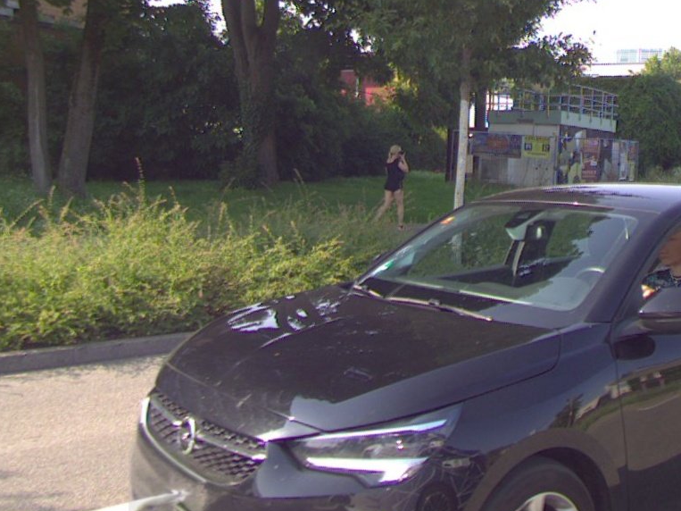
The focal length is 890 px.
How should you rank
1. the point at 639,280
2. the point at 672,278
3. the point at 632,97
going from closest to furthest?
the point at 672,278 → the point at 639,280 → the point at 632,97

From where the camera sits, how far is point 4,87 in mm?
23678

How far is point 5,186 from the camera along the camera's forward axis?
1916cm

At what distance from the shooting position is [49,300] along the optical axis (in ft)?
23.0

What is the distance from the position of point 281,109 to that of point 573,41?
1636cm

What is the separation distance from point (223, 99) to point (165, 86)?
215cm

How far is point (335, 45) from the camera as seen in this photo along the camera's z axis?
16.7 m

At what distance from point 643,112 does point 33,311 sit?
1718 inches

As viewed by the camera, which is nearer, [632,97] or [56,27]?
[56,27]

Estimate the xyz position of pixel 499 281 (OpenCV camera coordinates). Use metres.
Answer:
(0.84, 0.13, 4.63)

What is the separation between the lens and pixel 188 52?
27738mm

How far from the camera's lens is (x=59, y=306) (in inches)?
282

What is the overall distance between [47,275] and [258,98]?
1516 centimetres

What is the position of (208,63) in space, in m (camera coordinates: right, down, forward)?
(-3.73, -5.28, 25.42)

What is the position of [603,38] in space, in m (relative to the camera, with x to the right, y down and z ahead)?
(3.13, -2.47, 10.15)

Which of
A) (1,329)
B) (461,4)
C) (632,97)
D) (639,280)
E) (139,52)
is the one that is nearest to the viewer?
(639,280)

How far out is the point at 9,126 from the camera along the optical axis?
23.6 metres

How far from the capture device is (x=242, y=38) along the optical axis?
2233cm

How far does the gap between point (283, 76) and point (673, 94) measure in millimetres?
25920

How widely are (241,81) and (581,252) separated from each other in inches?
731

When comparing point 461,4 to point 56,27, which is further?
point 56,27

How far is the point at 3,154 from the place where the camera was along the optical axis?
77.1ft

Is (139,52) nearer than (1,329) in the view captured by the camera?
No
